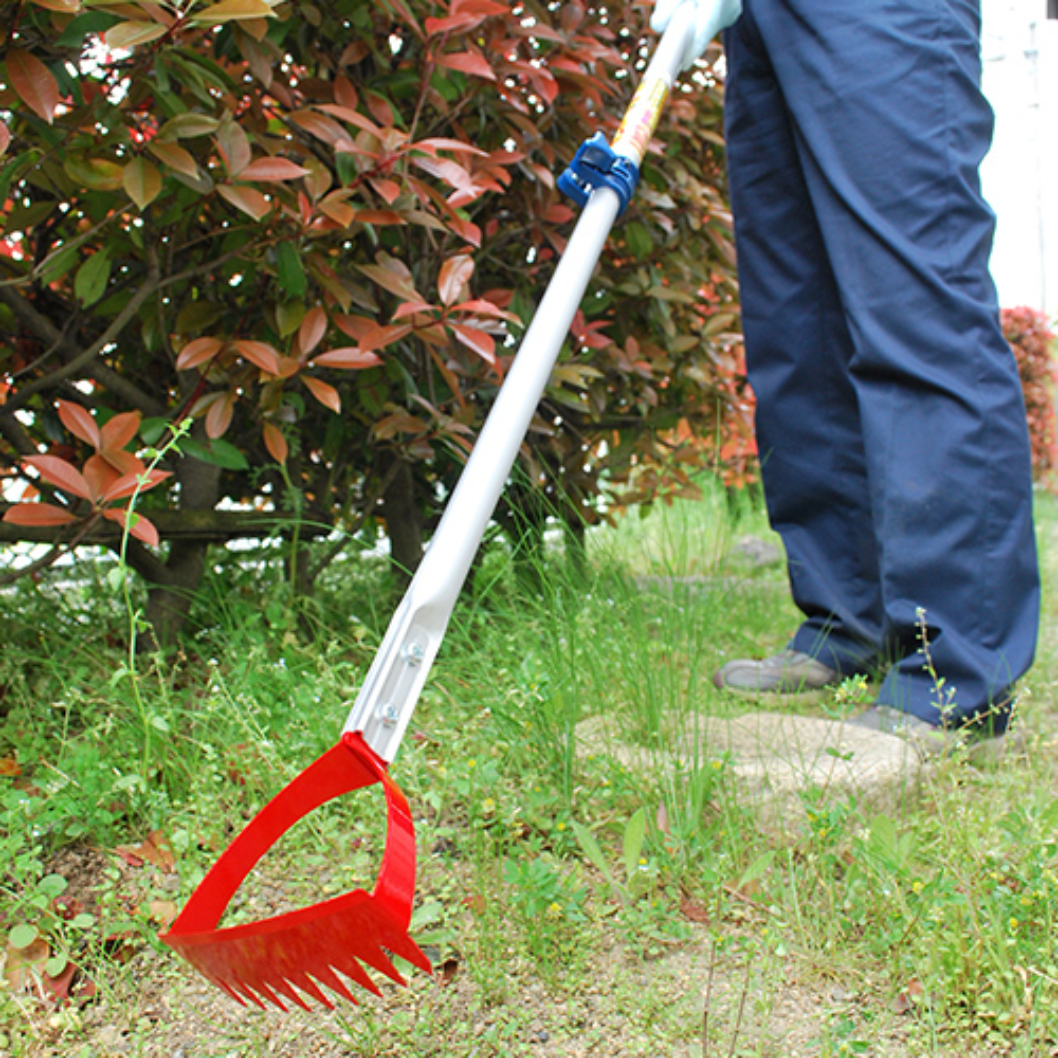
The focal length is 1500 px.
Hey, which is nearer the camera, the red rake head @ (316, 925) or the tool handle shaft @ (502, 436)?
the red rake head

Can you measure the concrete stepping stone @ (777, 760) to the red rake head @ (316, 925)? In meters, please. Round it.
about 0.6 m

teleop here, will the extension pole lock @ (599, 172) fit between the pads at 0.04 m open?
no

